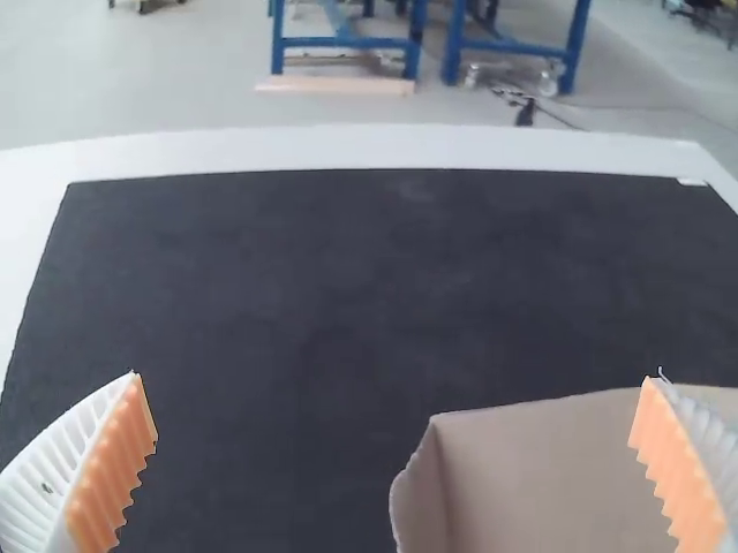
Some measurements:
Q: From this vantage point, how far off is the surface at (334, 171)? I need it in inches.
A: 32.3 in
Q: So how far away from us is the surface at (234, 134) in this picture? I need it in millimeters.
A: 884 mm
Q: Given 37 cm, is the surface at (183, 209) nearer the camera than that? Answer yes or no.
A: no
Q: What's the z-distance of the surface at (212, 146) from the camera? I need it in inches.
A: 33.3 in
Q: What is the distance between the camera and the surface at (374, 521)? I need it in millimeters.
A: 440 mm
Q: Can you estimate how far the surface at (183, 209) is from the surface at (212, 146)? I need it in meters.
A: 0.167 m
